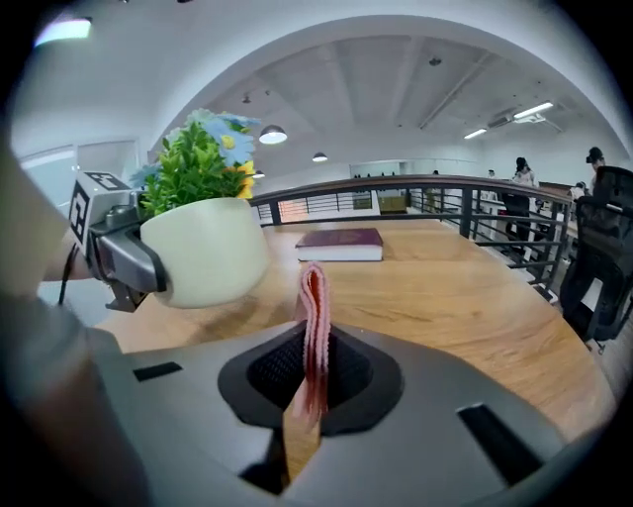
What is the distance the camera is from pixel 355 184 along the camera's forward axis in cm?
80.8

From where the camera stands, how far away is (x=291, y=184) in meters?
5.96

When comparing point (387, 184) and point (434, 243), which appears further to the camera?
point (387, 184)

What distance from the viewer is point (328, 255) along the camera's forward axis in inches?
14.98

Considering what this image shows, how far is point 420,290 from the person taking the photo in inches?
9.03

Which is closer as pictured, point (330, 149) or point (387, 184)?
point (387, 184)

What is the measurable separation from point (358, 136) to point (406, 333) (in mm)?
6071

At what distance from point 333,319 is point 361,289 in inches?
3.30

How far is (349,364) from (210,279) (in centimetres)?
12.6

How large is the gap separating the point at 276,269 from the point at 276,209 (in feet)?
2.55

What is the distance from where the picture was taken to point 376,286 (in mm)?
263

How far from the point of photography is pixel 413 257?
34.1cm

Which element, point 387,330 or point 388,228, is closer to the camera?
point 387,330

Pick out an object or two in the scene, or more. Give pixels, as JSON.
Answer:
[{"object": "thin pink cloth", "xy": [312, 308]}]

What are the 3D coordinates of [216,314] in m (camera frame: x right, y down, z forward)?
(-0.184, 0.118, 0.231)

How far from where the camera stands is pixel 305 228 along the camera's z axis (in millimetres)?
770

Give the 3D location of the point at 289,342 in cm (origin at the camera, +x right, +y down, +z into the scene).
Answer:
(-1.6, 5.2, 7.5)

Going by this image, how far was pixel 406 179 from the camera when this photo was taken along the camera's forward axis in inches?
28.06
